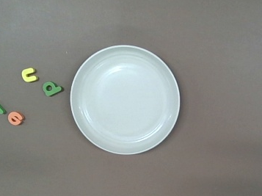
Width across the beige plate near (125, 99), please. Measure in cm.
about 20 centimeters

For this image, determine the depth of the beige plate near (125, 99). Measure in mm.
about 534 millimeters

